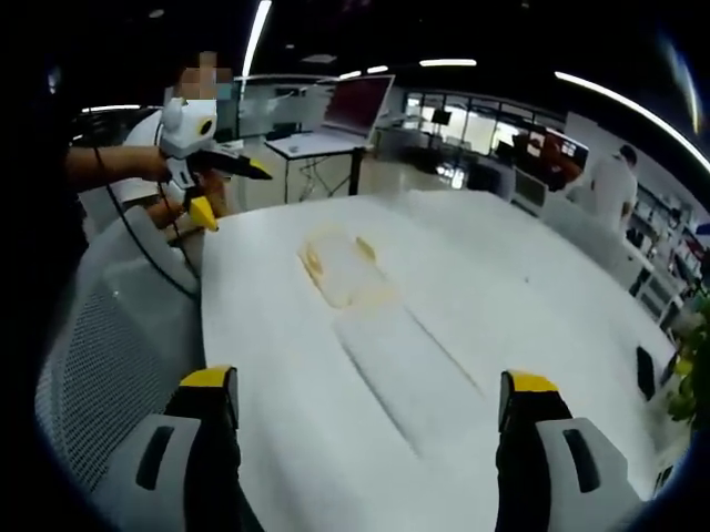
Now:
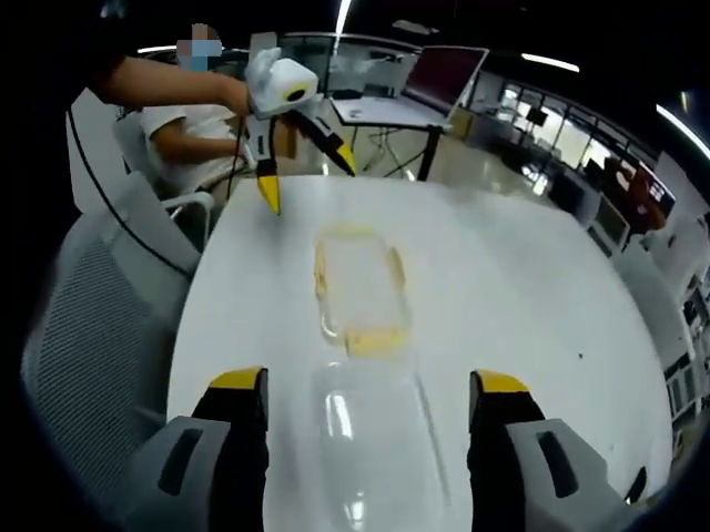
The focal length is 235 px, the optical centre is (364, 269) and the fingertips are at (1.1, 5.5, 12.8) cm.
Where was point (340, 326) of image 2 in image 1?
[341, 303]
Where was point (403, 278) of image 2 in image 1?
[373, 256]
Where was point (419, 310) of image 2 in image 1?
[397, 278]
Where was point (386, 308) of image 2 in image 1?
[369, 279]
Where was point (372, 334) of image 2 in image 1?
[366, 295]
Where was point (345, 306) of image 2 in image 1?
[340, 284]
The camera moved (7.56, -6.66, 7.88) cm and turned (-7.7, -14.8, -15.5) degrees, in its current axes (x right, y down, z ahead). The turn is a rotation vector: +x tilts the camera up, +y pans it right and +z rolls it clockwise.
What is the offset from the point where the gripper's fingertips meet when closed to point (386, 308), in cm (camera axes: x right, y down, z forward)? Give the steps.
Match in image 1: (369, 279)
Lens distortion: small
Corrected for the turn = (369, 279) rotated by (7.7, 14.8, 15.5) degrees = (432, 257)
Parallax in y = 257 - 308 = -51 px
Pixels from centre = 257 - 269 = -12 px
Depth = (focal length × move down - pixels from centre × move ahead) / parallax = (235 × (-6.66) - (-12) × 7.88) / (-51) = (-1565.1 - (-94.56)) / (-51) = -1470.54 / (-51) = 28.8 cm
Right of the camera = (x - centre x) × depth / focal length = (386 - 364) × 28.8 / 235 = 2.7 cm
Down from the camera = (y - centre y) × depth / focal length = (308 - 269) × 28.8 / 235 = 4.8 cm
Offset = (right, down, depth) - fingertips = (2.7, 4.8, 28.8) - (1.1, 5.5, 12.8) = (1.6, -0.7, 16.0) cm
Between the fingers? no
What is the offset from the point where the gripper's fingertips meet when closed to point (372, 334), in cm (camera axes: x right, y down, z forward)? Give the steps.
Match in image 1: (366, 295)
Lens distortion: small
Corrected for the turn = (366, 295) rotated by (7.7, 14.8, 15.5) degrees = (424, 272)
Parallax in y = 272 - 334 = -62 px
Pixels from centre = 272 - 269 = 3 px
Depth = (focal length × move down - pixels from centre × move ahead) / parallax = (235 × (-6.66) - 3 × 7.88) / (-62) = (-1565.1 - 23.64) / (-62) = -1588.74 / (-62) = 25.6 cm
Right of the camera = (x - centre x) × depth / focal length = (372 - 364) × 25.6 / 235 = 0.9 cm
Down from the camera = (y - centre y) × depth / focal length = (334 - 269) × 25.6 / 235 = 7.1 cm
Offset = (right, down, depth) - fingertips = (0.9, 7.1, 25.6) - (1.1, 5.5, 12.8) = (-0.2, 1.6, 12.8) cm
Between the fingers? no
